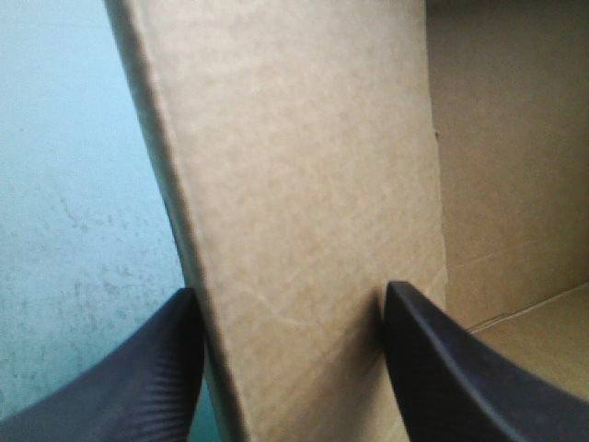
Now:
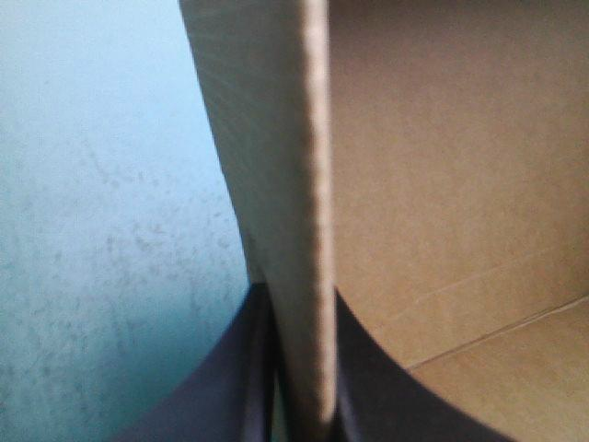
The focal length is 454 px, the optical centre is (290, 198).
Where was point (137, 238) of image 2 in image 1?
[104, 282]
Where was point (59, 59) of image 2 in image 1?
[32, 107]
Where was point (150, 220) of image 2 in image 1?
[119, 263]
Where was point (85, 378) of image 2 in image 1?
hidden
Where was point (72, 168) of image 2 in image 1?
[41, 213]
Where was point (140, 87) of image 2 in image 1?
[112, 133]
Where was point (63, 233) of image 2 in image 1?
[29, 279]
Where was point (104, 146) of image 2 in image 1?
[74, 191]
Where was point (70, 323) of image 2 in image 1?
[34, 371]
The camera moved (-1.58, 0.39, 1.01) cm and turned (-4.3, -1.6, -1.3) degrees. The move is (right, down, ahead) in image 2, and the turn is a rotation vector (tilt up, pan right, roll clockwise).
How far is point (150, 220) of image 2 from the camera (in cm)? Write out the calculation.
In image 1: (119, 263)
Lens distortion: small
With the camera's turn undone = (119, 263) rotated by (4.3, 1.6, 1.3) degrees = (134, 224)
Shift in x = 134 − 150 = -16 px
Pixels from centre = 134 − 290 = -156 px
Depth = (focal length × move right − pixels from centre × move ahead) ÷ shift = (454 × (-1.58) − (-156) × 1.01) ÷ (-16) = (-717.32 − (-157.56)) ÷ (-16) = -559.76 ÷ (-16) = 35.0 cm
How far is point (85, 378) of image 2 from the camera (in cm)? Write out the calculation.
In image 1: hidden, so can't triangulate
Depth ≈ 28.4 cm
